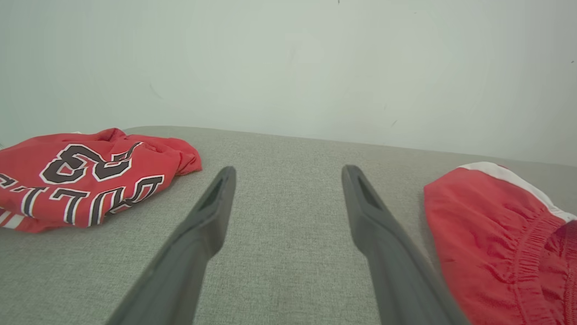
| depth offset the surface at <273, 195> relative to the surface at <484, 225> | 0.068 m |
| the surface at <515, 156> depth | 0.688 m |
| the surface at <342, 17> vs the surface at <160, 135> nearer | the surface at <160, 135> |
| range to the surface at <331, 127> | 0.655 m |
| the surface at <314, 36> camera depth | 0.568 m |
